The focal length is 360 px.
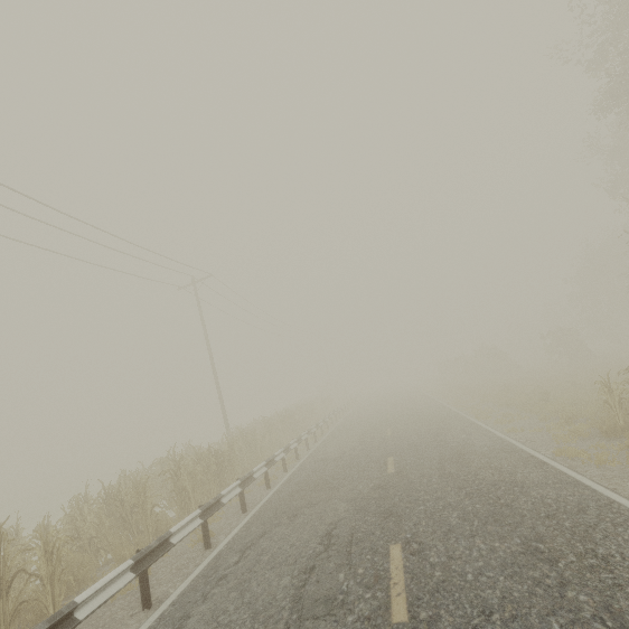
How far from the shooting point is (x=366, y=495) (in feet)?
26.2

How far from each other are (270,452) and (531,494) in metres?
13.4

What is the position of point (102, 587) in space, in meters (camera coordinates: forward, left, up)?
(4.76, 2.82, -3.65)

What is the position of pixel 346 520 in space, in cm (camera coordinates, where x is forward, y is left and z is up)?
(677, -64, -403)

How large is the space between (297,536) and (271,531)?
92 centimetres

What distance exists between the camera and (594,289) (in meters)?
35.0

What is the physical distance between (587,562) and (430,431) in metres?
10.2

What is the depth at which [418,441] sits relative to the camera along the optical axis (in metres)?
12.5

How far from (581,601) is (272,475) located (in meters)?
11.6

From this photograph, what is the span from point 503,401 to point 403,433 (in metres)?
6.36

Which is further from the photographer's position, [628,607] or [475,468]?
[475,468]

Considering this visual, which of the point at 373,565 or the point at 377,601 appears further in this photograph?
the point at 373,565

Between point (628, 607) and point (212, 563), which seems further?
point (212, 563)

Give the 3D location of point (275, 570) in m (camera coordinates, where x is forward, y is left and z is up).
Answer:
(5.53, 0.59, -4.06)

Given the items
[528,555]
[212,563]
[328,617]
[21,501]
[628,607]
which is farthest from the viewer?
[21,501]

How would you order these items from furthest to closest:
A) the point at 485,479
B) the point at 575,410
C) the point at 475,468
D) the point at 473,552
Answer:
the point at 575,410, the point at 475,468, the point at 485,479, the point at 473,552

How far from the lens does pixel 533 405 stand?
1538 cm

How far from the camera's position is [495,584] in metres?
3.91

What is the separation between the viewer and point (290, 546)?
626cm

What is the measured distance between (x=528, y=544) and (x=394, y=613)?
217cm
